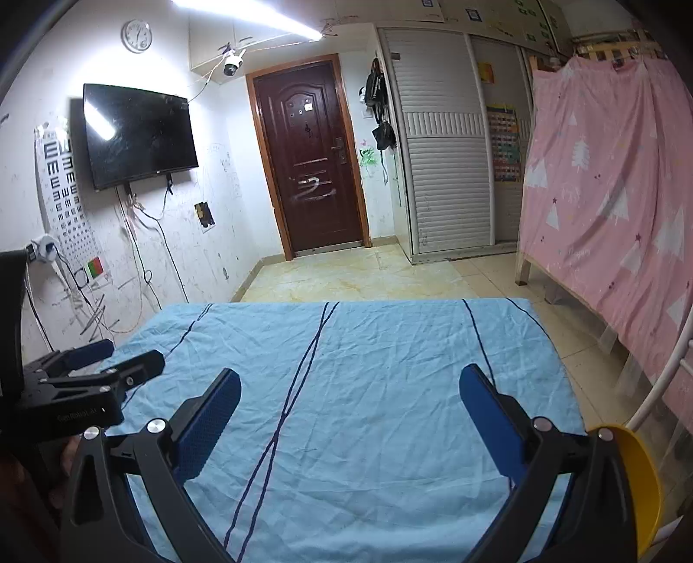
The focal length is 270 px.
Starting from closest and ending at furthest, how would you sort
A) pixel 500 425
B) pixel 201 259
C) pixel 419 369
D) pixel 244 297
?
1. pixel 500 425
2. pixel 419 369
3. pixel 201 259
4. pixel 244 297

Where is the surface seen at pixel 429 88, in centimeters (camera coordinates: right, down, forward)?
(60.8, -153.8, 145.8)

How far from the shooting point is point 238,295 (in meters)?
2.11

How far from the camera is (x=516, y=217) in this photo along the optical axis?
198.1 cm

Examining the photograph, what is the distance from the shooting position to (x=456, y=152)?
170.5 cm

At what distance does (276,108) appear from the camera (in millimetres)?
2024

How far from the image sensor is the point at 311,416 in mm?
192

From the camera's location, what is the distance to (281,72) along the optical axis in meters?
1.81

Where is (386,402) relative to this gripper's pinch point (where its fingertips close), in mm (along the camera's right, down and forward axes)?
(29, 46, 64)

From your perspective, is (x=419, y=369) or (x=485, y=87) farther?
(x=485, y=87)

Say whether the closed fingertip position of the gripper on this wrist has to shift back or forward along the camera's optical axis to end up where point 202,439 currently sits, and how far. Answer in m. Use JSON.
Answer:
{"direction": "back", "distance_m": 0.058}

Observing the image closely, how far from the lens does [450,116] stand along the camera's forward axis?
5.125 ft

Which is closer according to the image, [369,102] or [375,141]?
[369,102]

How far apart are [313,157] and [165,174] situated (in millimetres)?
1472

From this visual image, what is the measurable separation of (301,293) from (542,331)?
6.261 feet

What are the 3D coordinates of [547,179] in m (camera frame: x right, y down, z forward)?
(1.156, -0.678, 1.108)

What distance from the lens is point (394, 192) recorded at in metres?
2.24

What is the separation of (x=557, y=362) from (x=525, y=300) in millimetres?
106

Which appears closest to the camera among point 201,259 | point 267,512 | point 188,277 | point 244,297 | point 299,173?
point 267,512

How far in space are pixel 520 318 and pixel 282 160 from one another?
101.96 inches

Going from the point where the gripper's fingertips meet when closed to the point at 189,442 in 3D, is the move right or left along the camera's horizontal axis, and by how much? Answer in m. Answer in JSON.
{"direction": "left", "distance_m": 0.051}

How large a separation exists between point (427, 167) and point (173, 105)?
72.67 inches

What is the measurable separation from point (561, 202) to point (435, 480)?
1.57 meters

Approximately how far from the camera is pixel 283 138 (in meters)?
2.19

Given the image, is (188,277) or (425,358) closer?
(425,358)

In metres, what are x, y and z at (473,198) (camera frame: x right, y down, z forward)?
(1.017, -0.792, 1.879)

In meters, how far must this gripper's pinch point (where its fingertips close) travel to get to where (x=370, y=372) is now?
0.10
